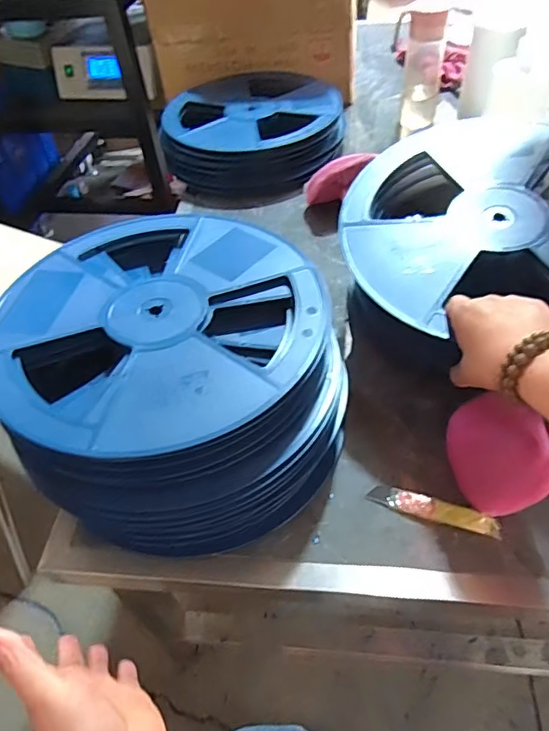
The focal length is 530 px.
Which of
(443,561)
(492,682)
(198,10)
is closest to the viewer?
(443,561)

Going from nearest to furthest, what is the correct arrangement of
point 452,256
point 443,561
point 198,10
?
1. point 443,561
2. point 452,256
3. point 198,10

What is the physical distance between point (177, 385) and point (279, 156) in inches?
24.13

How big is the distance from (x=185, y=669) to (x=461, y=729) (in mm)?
418

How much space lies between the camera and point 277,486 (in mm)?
499

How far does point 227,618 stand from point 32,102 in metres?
1.509

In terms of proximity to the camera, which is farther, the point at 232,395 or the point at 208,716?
the point at 208,716

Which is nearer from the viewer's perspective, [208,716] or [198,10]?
[208,716]

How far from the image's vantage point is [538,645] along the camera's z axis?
2.329 feet

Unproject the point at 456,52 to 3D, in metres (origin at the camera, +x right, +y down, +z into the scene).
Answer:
(0.400, -0.690, 1.157)

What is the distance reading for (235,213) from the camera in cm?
87.4

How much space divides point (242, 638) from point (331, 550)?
43.9 cm

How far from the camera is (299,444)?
0.489 meters

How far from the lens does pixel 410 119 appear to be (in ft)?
3.351

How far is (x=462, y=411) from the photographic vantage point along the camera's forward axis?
52.8cm

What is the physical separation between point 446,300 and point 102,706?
1.374ft

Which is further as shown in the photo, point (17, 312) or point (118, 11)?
point (118, 11)

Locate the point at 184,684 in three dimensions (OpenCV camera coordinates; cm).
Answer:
(-13.9, 49.5, 81.4)

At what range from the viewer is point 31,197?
1648mm

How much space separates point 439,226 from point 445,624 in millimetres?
643

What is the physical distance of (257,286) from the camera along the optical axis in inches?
20.59

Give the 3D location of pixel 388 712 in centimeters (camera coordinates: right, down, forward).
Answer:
(16.9, 51.5, 78.0)

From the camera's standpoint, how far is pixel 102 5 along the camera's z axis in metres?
1.075
